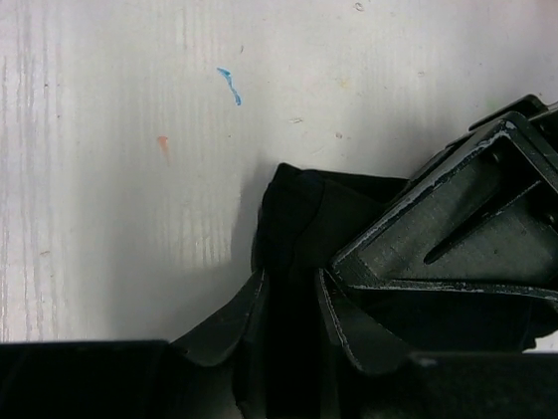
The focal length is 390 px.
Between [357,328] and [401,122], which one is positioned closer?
[357,328]

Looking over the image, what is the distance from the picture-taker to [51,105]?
0.439ft

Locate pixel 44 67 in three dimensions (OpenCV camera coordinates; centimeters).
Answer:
(-7.9, -4.8, 13.3)

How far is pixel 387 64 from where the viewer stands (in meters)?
0.193

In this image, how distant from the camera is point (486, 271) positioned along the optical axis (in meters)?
0.142

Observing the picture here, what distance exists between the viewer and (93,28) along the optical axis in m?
0.140

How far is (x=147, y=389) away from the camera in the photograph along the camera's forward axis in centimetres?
4.0

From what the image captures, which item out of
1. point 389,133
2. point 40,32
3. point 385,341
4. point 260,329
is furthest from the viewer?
point 389,133

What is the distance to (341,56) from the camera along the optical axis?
0.182 m

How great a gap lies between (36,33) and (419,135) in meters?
0.169

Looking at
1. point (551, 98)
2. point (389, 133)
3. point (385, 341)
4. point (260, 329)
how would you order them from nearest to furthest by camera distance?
point (385, 341) → point (260, 329) → point (389, 133) → point (551, 98)

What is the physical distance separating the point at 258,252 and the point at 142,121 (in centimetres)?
6.5

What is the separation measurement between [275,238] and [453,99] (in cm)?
13.6

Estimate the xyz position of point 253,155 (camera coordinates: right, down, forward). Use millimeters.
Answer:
(-11, -22, 163)

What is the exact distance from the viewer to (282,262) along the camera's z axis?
14.6 cm

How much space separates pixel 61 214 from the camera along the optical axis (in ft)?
0.440

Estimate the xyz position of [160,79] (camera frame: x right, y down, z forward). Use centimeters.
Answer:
(-4.4, -4.9, 14.8)

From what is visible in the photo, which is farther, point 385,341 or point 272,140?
point 272,140

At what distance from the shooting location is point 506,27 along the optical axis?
23.2 cm

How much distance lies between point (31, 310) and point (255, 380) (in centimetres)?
8.0

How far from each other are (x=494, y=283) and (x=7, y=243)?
16.9cm

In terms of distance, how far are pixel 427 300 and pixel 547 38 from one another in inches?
8.14

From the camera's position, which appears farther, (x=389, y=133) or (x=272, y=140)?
(x=389, y=133)
